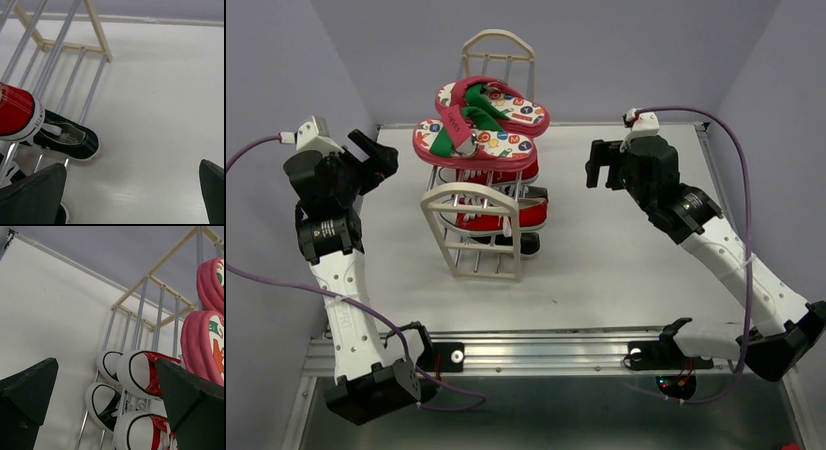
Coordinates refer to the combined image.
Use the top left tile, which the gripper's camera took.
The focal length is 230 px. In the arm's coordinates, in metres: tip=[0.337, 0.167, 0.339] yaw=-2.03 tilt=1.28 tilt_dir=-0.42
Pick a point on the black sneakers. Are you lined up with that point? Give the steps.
Black sneakers: at (68, 138)
Spot straight below the gripper: (159, 212)
Error right in the picture ≈ -0.143 m
Error up in the picture ≈ 0.114 m
Picture right, in the arm's axes = (cos(yaw), sin(yaw)) = (cos(-2.03), sin(-2.03)) = (-0.443, -0.896)
Picture up, in the arm's axes = (-sin(yaw), cos(yaw)) = (0.896, -0.443)
Move = error right × picture right + error up × picture up = -0.143 × (-0.443, -0.896) + 0.114 × (0.896, -0.443) = (0.165, 0.078) m
New position = tip + move = (0.337, 0.167) + (0.165, 0.078) = (0.502, 0.245) m
Length of the move = √(0.165² + 0.078²) = 0.183 m
Lined up (within 0.02 m)? 0.183 ≥ 0.02, so no
